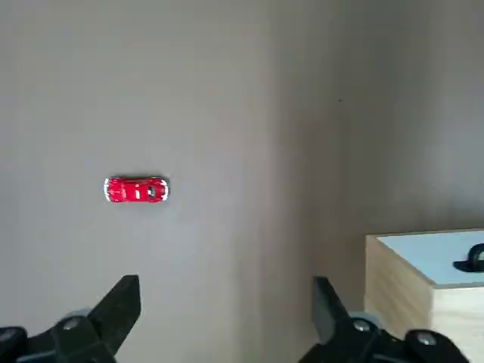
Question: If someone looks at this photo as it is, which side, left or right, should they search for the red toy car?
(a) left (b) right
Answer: a

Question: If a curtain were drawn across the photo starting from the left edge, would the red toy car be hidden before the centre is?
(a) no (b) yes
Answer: b

